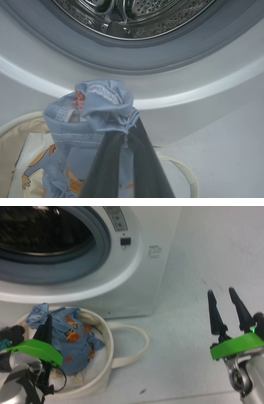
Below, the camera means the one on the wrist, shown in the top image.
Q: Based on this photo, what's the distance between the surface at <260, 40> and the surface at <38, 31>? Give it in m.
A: 0.309
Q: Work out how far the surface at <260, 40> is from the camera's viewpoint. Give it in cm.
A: 18.0
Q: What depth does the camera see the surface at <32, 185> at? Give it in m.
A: 0.237
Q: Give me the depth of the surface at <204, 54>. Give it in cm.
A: 19.5
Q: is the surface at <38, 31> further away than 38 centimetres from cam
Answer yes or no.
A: no
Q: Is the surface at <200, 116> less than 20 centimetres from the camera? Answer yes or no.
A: no
